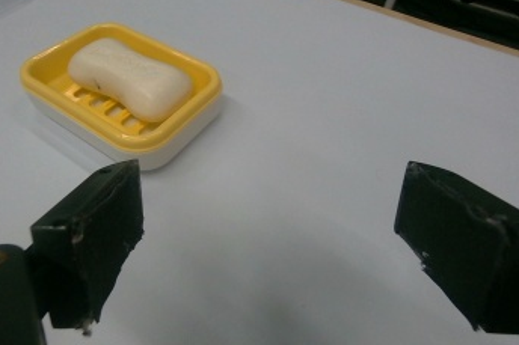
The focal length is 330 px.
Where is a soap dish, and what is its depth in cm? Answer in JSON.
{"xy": [91, 115], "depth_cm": 20.7}
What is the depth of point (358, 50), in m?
0.33
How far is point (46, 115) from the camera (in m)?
0.25
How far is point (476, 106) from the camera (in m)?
0.29
